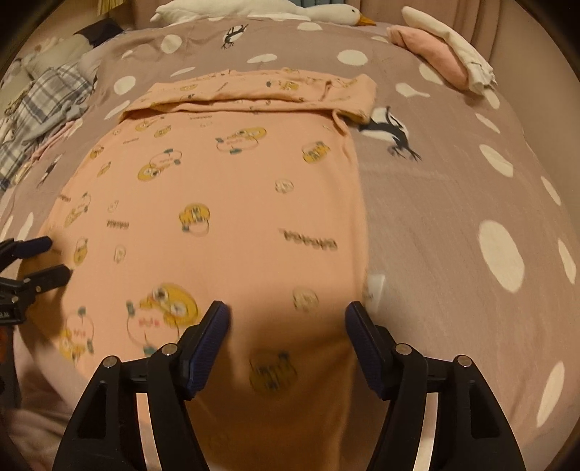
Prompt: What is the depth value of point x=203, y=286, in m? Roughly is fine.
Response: 0.11m

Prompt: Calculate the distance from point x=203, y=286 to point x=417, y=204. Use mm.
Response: 152mm

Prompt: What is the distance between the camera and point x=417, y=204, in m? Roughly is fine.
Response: 0.14m

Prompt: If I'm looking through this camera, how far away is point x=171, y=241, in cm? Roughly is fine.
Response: 13cm

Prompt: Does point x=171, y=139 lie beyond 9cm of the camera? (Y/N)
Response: Y

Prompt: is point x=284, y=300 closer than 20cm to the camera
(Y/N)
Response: Y

